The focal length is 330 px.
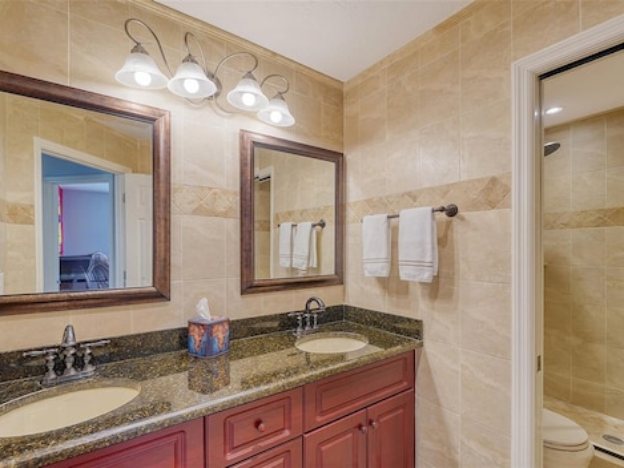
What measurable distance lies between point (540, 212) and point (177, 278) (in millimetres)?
1546

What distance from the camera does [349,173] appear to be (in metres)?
2.08

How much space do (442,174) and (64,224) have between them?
5.27 ft

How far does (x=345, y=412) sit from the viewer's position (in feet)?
4.46

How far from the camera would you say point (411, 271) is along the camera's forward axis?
5.18 ft

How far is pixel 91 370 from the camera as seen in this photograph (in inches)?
47.4

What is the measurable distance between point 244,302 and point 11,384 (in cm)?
90

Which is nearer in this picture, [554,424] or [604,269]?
[554,424]

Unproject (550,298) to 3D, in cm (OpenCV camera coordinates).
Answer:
(195, 53, 271)

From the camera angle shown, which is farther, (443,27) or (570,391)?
(570,391)

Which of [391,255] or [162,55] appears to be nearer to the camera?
[162,55]

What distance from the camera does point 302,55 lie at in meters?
1.80

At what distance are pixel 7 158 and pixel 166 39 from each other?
81 cm

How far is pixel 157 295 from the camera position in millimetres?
1412

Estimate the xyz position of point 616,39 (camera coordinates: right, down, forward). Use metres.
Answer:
(0.99, -0.64, 1.08)

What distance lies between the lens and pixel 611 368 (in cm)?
242

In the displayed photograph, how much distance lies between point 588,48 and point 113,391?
79.3 inches

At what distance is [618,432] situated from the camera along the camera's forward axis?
7.52 ft

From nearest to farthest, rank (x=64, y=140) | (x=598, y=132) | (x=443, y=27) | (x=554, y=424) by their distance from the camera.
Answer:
(x=64, y=140), (x=443, y=27), (x=554, y=424), (x=598, y=132)

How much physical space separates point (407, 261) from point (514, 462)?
2.89 ft

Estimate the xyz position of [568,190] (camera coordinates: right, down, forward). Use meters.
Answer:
(2.00, -0.34, 2.58)

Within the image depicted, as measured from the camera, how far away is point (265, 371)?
123cm

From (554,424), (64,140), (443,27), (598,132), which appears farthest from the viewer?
(598,132)
